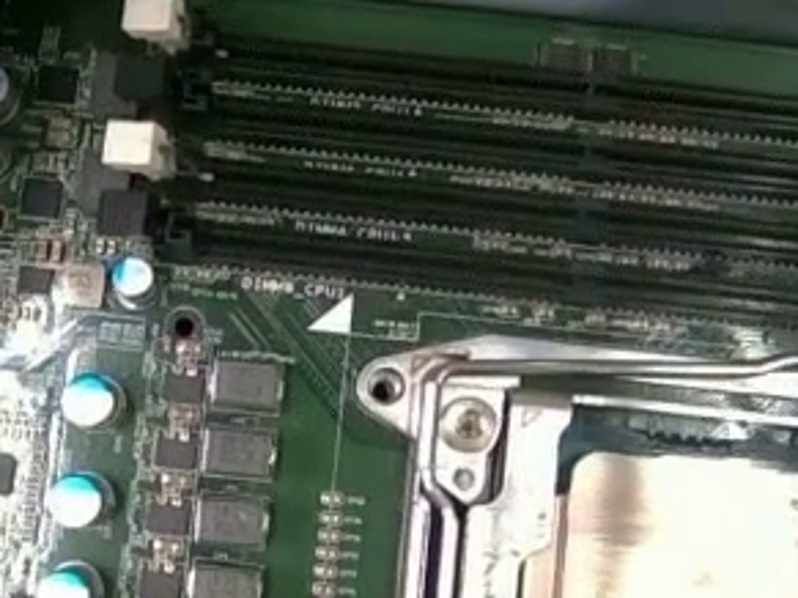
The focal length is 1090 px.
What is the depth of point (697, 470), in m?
0.163
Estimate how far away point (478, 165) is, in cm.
17.4
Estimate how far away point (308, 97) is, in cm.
17.6
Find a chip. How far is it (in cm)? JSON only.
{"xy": [245, 385], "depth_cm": 16.5}
